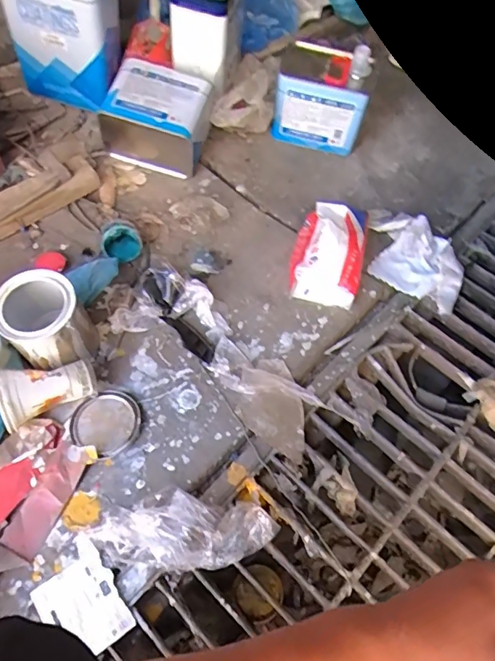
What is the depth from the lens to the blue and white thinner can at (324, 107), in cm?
94.4
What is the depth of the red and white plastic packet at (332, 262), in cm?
80.6
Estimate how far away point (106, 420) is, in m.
0.676
